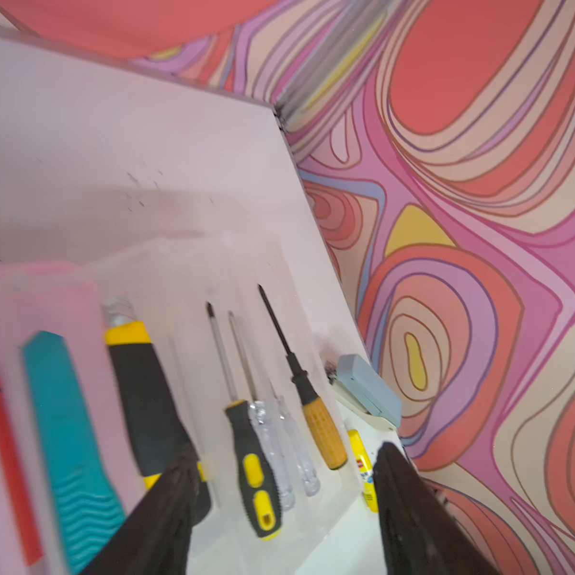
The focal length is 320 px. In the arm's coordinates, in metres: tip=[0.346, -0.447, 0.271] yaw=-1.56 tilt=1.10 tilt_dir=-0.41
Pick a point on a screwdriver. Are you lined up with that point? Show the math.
Screwdriver: pixel (254, 472)
Where the gripper would land, going straight down: (115, 468)
Error right in the picture ≈ 0.077 m
Error up in the picture ≈ -0.003 m
Picture right, in the arm's axes = (cos(yaw), sin(yaw)) = (cos(-1.56), sin(-1.56)) = (0.011, -1.000)
Picture up, in the arm's axes = (-sin(yaw), cos(yaw)) = (1.000, 0.011)
Move = error right × picture right + error up × picture up = 0.077 × (0.011, -1.000) + (-0.003) × (1.000, 0.011) = (-0.002, -0.077) m
New position = tip + move = (0.346, -0.447) + (-0.002, -0.077) = (0.344, -0.524) m
Distance to move = √((-0.002)² + (-0.077)²) = 0.077 m
Lined up (within 0.02 m)? 0.077 ≥ 0.02, so no
